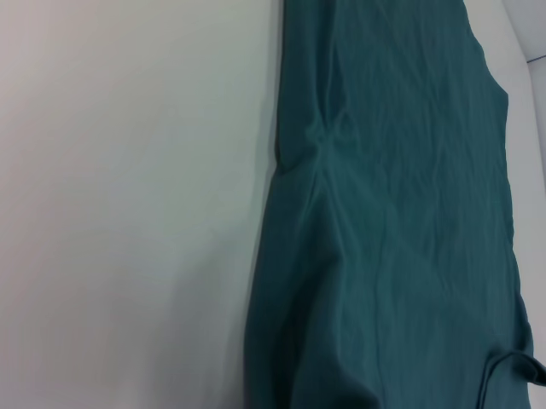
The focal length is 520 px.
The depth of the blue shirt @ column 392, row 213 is 13.8 in.
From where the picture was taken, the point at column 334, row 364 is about 8.6 in away.
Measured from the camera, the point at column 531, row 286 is 28.2 in away.
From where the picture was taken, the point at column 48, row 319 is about 6.0 in away.
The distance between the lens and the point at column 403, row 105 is 17.1 in.
